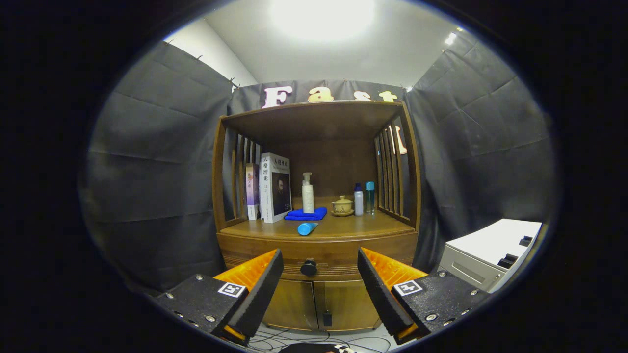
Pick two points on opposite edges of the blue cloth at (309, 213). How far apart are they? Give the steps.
Real size: about 15.8 cm
Edges: (284, 216), (326, 212)
Apparent size = sqrt((326 - 284)^2 + (216 - 212)^2) = 42 px
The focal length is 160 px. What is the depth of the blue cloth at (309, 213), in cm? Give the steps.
Distance = focal length * real size / apparent size = 160 * 15.8 / 42 = 60.2 cm
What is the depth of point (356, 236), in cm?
35.4
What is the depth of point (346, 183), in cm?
70.8
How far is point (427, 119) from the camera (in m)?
1.035
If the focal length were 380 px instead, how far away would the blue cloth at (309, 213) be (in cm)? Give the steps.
Distance = focal length * real size / apparent size = 380 * 15.8 / 42 = 143.0 cm
